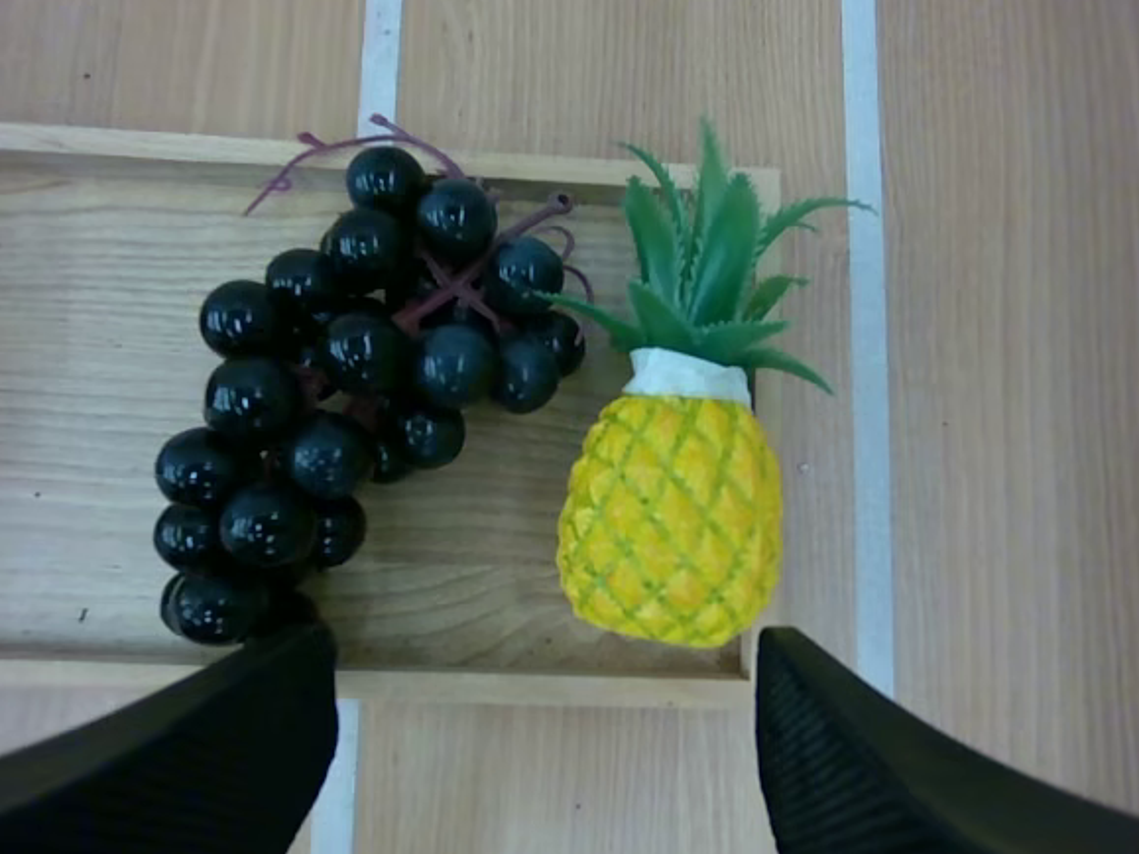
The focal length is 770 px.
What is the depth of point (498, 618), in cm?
22.5
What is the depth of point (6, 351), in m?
0.227
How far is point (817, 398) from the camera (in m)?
0.247
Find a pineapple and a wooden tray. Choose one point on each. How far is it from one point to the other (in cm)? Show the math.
Pineapple: pixel (671, 520), depth ≈ 17.4 cm
Wooden tray: pixel (120, 225), depth ≈ 23.3 cm
Difference in the image plane ≈ 18.7 cm
Depth difference = 23.3 − 17.4 = 5.9 cm
Total distance = √(difference in the image plane² + depth difference²) = √(18.7² + 5.9²) = 19.6 cm
